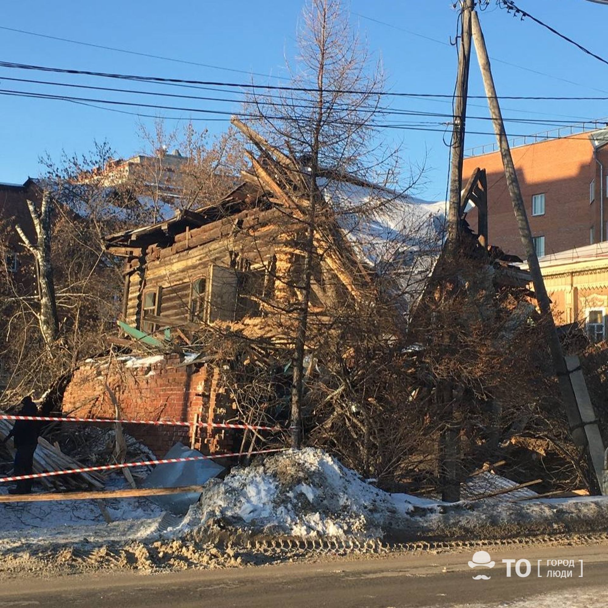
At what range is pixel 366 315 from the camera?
32.2 ft

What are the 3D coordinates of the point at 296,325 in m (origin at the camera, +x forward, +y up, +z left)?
(9.88, -0.30, 0.10)

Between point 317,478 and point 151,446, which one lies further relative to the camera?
point 151,446

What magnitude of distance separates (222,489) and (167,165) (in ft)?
112

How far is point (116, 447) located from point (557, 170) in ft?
152

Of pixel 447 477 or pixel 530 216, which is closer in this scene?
pixel 447 477

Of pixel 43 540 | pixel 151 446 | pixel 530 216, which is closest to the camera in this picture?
pixel 43 540

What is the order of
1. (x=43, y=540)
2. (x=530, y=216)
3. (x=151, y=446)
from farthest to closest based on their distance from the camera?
(x=530, y=216)
(x=151, y=446)
(x=43, y=540)

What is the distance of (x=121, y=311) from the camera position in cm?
2350

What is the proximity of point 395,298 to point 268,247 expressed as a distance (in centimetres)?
206

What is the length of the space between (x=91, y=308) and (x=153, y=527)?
21.8 m

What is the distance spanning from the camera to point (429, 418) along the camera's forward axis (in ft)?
34.4

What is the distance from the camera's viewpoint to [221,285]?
1305cm

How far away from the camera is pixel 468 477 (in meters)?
10.7

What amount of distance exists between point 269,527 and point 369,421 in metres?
2.76

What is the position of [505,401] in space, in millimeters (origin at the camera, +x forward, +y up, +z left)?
(11586, -1603, -3319)

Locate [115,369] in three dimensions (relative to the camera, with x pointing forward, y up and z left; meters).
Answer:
(13.38, -1.24, 3.57)

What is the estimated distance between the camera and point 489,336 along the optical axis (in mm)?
10711

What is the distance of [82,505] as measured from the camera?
9547 mm

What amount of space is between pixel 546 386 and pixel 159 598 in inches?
351

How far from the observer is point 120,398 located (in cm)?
1320

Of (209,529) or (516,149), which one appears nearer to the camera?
(209,529)

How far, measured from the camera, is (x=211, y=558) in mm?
6852
